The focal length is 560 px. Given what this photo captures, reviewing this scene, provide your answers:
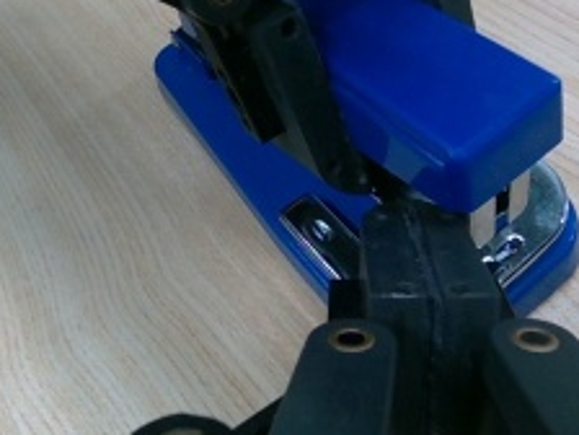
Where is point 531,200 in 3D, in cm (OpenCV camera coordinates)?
(5.2, -0.4, 11.5)

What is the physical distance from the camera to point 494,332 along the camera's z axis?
64 millimetres

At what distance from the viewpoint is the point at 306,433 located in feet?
0.169

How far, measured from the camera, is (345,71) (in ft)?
0.307

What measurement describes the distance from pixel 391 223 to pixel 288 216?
0.174ft

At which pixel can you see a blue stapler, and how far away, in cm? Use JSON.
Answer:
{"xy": [420, 97], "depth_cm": 7.9}

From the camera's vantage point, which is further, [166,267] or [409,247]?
[166,267]

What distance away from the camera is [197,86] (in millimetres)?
169

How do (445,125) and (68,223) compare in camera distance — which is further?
(68,223)

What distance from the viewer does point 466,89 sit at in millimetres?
78

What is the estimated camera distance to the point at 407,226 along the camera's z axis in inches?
3.24

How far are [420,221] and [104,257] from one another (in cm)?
9.9

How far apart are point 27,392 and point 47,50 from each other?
13.3 cm

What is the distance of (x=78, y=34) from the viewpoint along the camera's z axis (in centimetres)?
22.0

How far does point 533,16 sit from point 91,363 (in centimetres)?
16.4

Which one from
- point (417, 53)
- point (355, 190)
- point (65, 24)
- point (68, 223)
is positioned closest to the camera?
point (417, 53)

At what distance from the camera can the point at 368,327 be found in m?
0.065

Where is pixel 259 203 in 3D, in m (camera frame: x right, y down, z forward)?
(-0.007, -0.004, 0.142)
